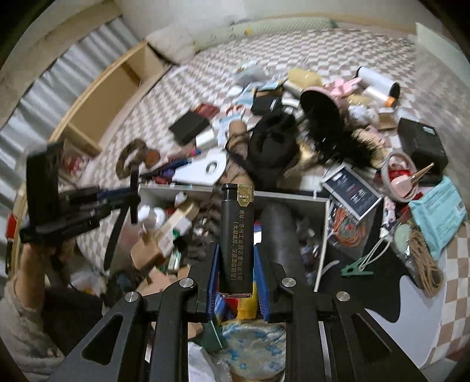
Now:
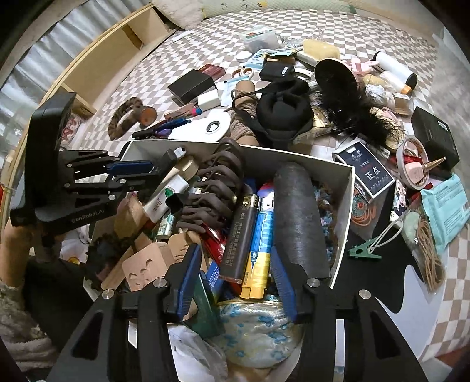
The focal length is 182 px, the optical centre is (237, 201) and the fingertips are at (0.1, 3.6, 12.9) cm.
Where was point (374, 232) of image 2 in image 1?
[364, 250]
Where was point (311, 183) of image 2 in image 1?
[291, 219]
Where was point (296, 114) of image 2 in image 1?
[283, 150]
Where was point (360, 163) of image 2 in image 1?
[346, 188]
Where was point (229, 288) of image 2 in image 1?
[230, 310]
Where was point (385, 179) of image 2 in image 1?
[371, 198]
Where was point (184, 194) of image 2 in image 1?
[188, 234]
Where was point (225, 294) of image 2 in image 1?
[227, 315]
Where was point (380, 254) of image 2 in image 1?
[372, 270]
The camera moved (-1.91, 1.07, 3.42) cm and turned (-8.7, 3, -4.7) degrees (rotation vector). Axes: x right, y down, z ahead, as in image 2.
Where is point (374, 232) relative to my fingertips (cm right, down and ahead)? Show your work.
In image 1: (364, 250)
Lens distortion: too large to triangulate
Estimated depth ≈ 19.5 cm
Right of the camera ≈ 19.0 cm
Down from the camera ≈ 4.4 cm
Offset = (right, down, depth) - fingertips = (19.0, 4.4, 19.5) - (0.1, 3.6, 12.9) = (18.9, 0.8, 6.6) cm
If I closed now, would that point be between the fingertips? no
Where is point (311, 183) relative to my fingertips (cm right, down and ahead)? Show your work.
In image 1: (291, 219)
Lens distortion: too large to triangulate
Estimated depth ≈ 14.8 cm
Right of the camera ≈ 6.5 cm
Down from the camera ≈ -1.5 cm
Offset = (right, down, depth) - fingertips = (6.5, -1.5, 14.8) - (0.1, 3.6, 12.9) = (6.4, -5.1, 1.9) cm
If I closed now, would that point be between the fingertips? no
